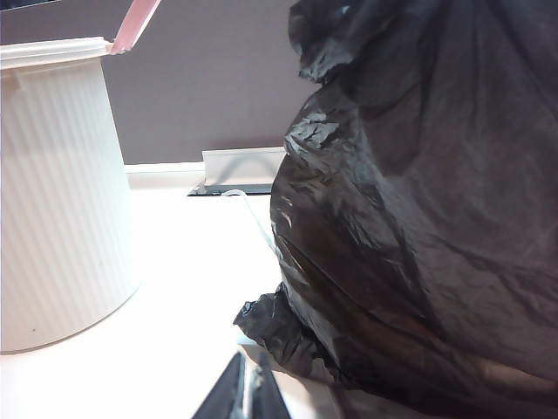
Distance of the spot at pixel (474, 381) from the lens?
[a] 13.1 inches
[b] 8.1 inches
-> [b] 8.1 inches
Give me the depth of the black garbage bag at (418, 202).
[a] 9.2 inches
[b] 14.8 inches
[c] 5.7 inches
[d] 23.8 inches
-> [c] 5.7 inches
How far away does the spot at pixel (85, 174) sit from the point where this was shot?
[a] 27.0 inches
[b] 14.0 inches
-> [b] 14.0 inches
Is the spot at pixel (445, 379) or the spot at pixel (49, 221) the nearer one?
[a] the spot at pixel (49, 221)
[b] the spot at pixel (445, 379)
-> [b] the spot at pixel (445, 379)
